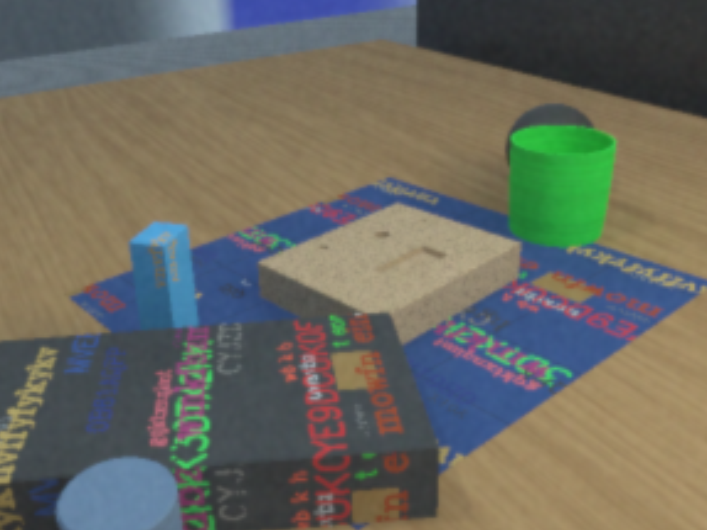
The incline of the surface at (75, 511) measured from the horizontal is 1°.
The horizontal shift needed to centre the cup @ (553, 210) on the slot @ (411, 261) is 14 cm.
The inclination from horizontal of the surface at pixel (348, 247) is 0°.
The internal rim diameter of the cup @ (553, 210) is 6 cm.
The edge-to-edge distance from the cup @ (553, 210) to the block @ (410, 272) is 5 cm.
